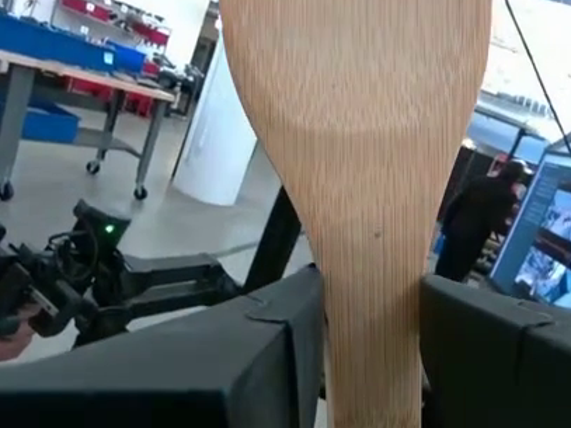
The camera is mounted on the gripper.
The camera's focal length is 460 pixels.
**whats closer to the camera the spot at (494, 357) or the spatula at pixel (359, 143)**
the spot at (494, 357)

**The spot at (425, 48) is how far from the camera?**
9.9 centimetres

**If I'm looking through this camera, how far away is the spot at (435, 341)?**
8.8 centimetres

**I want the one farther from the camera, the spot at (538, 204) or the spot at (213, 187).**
the spot at (213, 187)

